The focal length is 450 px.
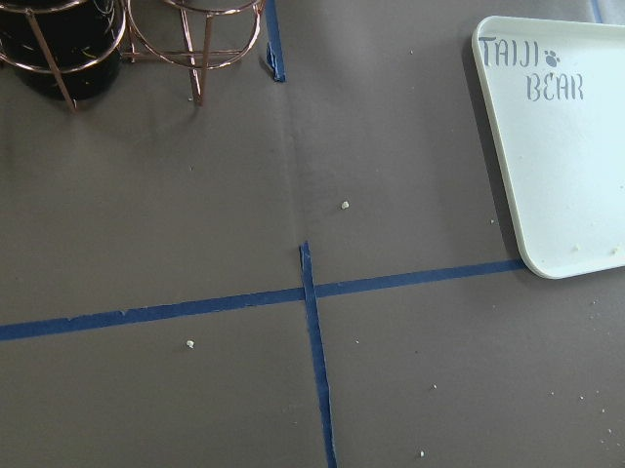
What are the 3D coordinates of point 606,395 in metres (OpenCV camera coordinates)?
(0.279, 0.151, 0.429)

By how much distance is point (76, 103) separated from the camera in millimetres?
323

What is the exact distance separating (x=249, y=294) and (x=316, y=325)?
5.8 centimetres

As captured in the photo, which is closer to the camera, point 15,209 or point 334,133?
point 15,209

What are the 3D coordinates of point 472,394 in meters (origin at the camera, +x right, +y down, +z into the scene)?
(0.134, 0.133, 0.383)

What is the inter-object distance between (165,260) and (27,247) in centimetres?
8.7

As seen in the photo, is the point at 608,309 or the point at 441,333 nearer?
the point at 441,333

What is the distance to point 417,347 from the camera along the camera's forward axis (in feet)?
1.230

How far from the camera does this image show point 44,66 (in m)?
0.271

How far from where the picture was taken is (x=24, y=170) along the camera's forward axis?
30.6 centimetres

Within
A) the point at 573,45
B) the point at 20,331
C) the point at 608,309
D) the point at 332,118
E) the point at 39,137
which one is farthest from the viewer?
the point at 573,45

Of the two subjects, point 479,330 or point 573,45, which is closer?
point 479,330

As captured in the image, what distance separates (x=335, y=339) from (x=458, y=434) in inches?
5.21

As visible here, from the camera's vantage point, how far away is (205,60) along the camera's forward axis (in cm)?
28.5

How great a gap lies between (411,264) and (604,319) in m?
0.217

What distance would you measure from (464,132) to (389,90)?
0.275ft

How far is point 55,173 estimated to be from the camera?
311 millimetres

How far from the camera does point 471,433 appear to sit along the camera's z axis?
0.377 m

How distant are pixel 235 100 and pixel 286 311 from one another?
0.172 m

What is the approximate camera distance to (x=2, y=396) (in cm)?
27.9

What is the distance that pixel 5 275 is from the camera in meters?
0.291

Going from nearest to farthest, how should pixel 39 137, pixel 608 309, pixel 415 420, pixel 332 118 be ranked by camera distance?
pixel 39 137 < pixel 415 420 < pixel 332 118 < pixel 608 309

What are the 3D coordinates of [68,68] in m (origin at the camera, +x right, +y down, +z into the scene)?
(-0.148, -0.102, 0.274)
